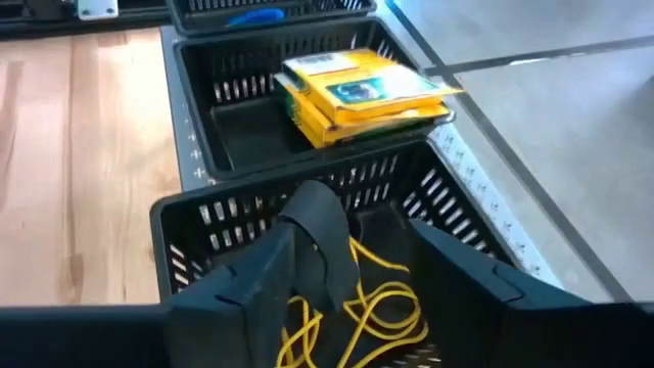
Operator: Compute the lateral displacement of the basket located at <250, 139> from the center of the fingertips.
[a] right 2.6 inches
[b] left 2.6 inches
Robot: b
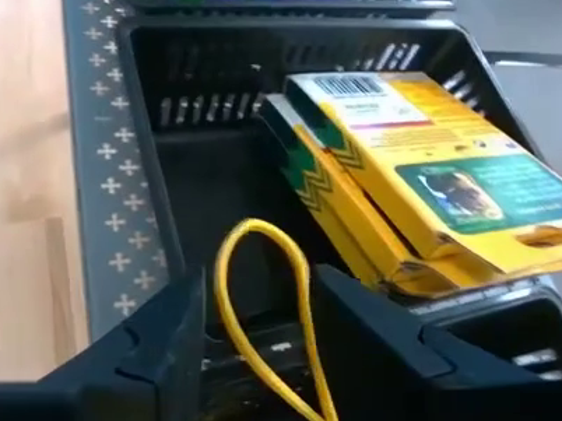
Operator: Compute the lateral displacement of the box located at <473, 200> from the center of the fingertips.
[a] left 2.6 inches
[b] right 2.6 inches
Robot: b
